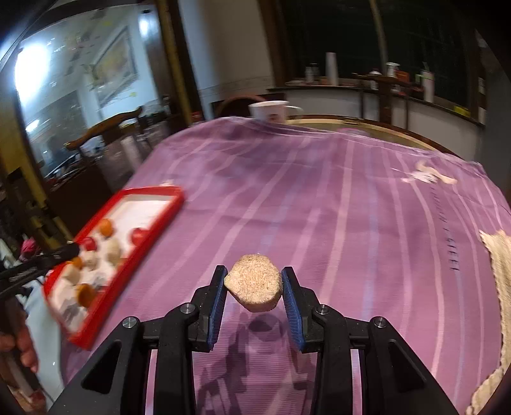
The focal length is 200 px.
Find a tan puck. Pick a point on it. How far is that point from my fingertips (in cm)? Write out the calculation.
Where the fingertips would meet: at (254, 273), depth ≈ 12.9 cm
Tan puck: at (254, 287), depth ≈ 10.3 cm
Forward = object depth - fingertip depth = 10.3 - 12.9 = -2.6 cm
Right of the fingertips ≈ 0.0 cm
Down from the fingertips ≈ 0.1 cm
Distance = √(forward² + right² + down²) = √((-2.6)² + 0.0² + 0.1²) = 2.6 cm
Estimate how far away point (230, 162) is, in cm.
41.0
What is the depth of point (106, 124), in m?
0.596
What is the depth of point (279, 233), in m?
0.237
